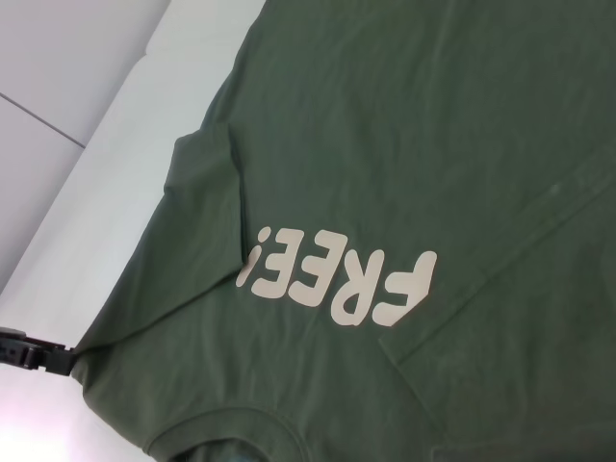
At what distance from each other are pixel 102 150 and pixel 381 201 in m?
0.531

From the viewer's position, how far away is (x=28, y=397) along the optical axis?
59.5 centimetres

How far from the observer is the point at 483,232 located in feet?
1.052

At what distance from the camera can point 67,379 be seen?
1.832 ft

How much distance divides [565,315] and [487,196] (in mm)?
86

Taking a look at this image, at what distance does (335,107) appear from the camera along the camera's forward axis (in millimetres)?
473

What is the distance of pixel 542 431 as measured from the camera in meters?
0.252

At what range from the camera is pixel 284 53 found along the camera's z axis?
0.574m

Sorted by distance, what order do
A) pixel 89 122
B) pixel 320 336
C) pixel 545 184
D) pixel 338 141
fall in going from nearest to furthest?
pixel 545 184
pixel 320 336
pixel 338 141
pixel 89 122

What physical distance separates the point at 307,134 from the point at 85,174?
436 mm

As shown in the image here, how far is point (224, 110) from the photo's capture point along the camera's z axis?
0.600 m

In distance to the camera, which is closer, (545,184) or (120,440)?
(545,184)

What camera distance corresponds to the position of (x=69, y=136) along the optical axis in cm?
84.5

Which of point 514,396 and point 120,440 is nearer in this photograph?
point 514,396

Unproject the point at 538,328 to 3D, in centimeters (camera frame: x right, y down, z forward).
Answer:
(10.5, 4.5, 27.5)

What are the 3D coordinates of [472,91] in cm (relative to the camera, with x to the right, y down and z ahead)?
(10.2, -9.1, 37.8)

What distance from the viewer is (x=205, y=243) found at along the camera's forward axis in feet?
1.642

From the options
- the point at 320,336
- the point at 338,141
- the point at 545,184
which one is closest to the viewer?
the point at 545,184

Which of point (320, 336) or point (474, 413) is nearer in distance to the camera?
point (474, 413)

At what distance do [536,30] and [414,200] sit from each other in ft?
0.427

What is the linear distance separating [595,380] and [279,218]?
0.262 m

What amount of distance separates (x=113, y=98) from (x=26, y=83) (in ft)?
0.391

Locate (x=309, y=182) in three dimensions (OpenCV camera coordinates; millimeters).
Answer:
(-3, -39, 449)
